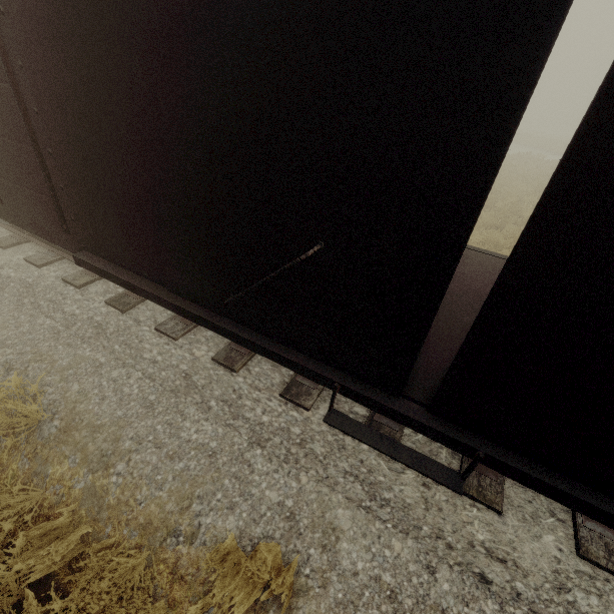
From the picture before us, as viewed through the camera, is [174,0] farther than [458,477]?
No

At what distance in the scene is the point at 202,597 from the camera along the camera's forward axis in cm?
266

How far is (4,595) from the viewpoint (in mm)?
2568

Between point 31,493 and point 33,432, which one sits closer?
point 31,493

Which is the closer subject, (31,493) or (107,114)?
(107,114)

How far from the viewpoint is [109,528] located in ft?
9.82

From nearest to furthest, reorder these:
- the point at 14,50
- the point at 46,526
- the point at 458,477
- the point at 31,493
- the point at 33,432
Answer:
the point at 458,477
the point at 14,50
the point at 46,526
the point at 31,493
the point at 33,432

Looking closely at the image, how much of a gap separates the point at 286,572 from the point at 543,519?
2.46 meters

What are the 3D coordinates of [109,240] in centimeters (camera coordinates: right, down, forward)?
(-204, -69, 332)

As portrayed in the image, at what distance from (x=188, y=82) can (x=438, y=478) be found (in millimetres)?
3136

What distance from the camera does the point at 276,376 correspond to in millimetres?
4114

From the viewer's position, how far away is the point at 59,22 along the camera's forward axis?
2.25 m

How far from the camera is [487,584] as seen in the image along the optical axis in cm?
274

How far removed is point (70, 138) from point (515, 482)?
5.38 m

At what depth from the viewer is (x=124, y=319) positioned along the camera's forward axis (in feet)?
15.3

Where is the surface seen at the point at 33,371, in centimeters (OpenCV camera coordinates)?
(-337, 79, 398)

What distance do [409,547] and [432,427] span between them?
1.44 m

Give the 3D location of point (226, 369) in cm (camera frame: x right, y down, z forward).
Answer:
(-102, 79, 412)

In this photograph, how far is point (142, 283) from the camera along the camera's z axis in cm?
327

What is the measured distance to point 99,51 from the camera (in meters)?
2.21

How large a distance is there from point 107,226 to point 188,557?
315cm

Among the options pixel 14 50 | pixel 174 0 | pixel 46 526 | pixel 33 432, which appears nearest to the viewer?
pixel 174 0
